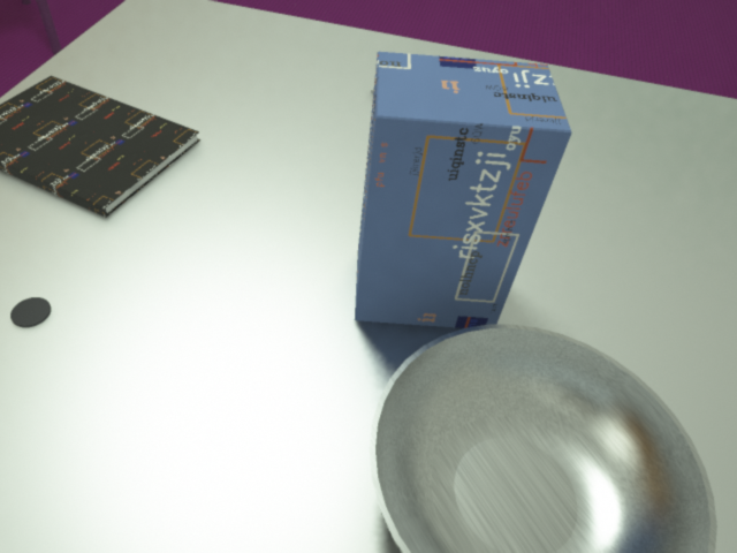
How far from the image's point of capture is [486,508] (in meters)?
0.326

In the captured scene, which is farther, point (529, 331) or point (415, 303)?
point (415, 303)

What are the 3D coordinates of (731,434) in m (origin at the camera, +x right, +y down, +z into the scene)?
(0.221, 0.097, 0.375)

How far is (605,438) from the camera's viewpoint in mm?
348

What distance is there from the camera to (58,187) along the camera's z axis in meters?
0.461

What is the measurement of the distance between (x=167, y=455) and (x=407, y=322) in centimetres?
17.2

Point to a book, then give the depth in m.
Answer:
[75,143], 0.499 m

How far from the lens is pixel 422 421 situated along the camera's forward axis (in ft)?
1.131

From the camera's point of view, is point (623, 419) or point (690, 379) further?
point (690, 379)

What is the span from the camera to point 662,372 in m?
0.402

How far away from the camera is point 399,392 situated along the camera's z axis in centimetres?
33.2

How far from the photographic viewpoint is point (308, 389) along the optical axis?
0.370 metres

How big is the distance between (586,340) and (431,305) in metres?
0.112

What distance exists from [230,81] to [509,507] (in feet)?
1.553

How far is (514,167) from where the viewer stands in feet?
1.023

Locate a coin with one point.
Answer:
(30,312)

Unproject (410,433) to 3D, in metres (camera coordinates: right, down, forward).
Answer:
(0.023, 0.088, 0.337)

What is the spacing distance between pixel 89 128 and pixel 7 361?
0.236 meters

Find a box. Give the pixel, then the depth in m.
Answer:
[453,186], 0.321 m

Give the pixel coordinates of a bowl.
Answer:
[533,452]

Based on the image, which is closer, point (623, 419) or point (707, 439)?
point (623, 419)
